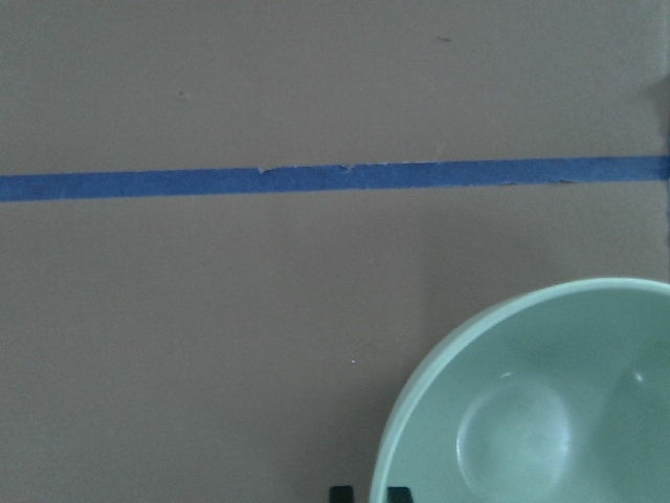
- Camera distance of pixel (596, 393)?
- Around 184 millimeters
- Please tell me the depth of pixel (20, 128) as seen from the camera.
- Around 183 millimeters
- depth of pixel (573, 95)
- Around 191 millimeters
- What's the depth of pixel (273, 218) in this frame?
- Around 187 millimeters
- What's the depth of pixel (489, 266) in this frame?
- Around 191 millimeters
- Measure the straight-line distance from pixel (20, 128) to pixel (273, 218).
- Around 101 millimeters
